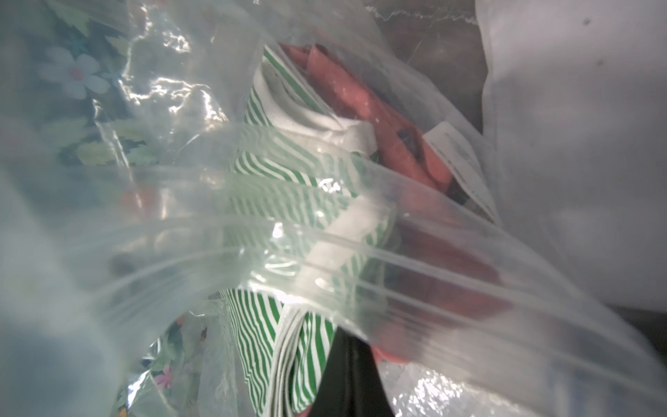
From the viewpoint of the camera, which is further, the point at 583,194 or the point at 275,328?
the point at 275,328

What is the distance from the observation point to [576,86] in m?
0.088

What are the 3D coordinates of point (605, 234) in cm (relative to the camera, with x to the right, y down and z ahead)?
(9.7, 1.0, 8.5)

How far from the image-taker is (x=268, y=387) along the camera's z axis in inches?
6.22

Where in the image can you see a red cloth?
(360,108)

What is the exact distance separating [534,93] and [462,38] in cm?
5.4

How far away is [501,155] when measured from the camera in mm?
112

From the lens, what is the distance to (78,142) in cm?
47.0

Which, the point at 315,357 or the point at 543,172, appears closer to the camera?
the point at 543,172

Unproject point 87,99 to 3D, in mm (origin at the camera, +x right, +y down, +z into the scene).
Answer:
(-514, -198, 474)

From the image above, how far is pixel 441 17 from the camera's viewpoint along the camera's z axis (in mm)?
139

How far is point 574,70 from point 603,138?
0.087 feet

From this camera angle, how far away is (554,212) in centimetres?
9.6

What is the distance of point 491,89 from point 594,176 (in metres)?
0.056

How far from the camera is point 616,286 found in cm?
8.7

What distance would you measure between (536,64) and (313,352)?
0.518 ft

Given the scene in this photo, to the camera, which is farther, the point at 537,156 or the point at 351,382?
the point at 537,156

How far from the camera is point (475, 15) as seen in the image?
0.124m
